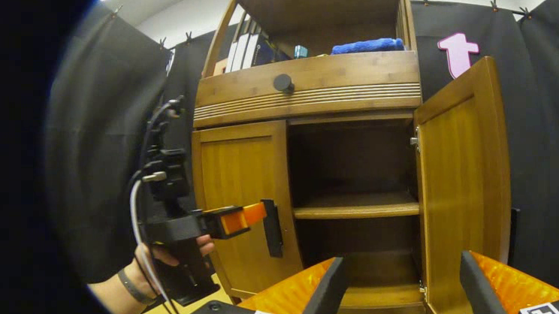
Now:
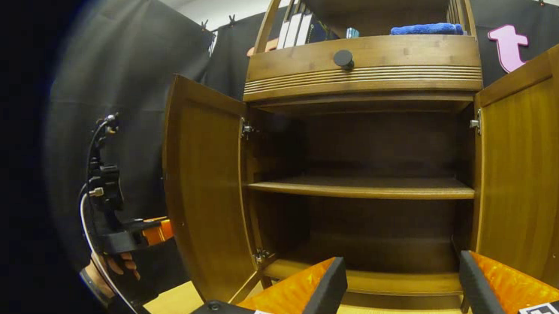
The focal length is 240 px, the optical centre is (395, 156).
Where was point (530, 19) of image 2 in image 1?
[481, 26]
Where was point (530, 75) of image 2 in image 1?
[456, 93]
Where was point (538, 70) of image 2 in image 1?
[462, 88]
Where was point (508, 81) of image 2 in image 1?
[439, 99]
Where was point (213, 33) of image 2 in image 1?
[171, 51]
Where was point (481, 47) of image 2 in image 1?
[424, 61]
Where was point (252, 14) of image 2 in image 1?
[208, 31]
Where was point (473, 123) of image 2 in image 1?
[413, 140]
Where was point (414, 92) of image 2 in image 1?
[353, 113]
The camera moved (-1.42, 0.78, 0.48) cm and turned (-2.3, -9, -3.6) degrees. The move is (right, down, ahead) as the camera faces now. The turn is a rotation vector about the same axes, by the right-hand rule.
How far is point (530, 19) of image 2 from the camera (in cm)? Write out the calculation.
Match in image 1: (481, 26)
Lens distortion: too large to triangulate
Depth by eye: about 34.2 cm
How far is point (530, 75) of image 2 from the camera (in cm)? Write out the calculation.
Match in image 1: (456, 93)
Lens distortion: too large to triangulate
Depth by eye: about 8.6 cm
